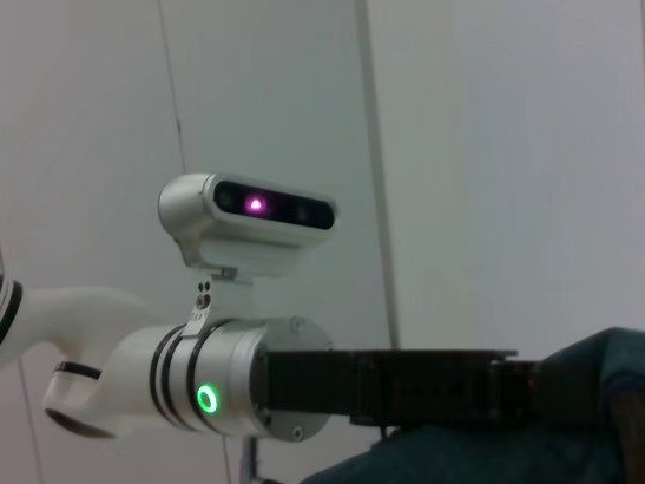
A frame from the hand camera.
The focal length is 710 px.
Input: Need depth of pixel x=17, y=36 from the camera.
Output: 116.1 centimetres
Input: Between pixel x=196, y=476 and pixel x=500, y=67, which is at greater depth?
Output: pixel x=196, y=476
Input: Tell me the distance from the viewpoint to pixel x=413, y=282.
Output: 114.4 centimetres
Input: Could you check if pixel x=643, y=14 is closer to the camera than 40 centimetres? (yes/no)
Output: no
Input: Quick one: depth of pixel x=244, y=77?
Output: 120.7 centimetres
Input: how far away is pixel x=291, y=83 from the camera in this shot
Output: 121.6 centimetres
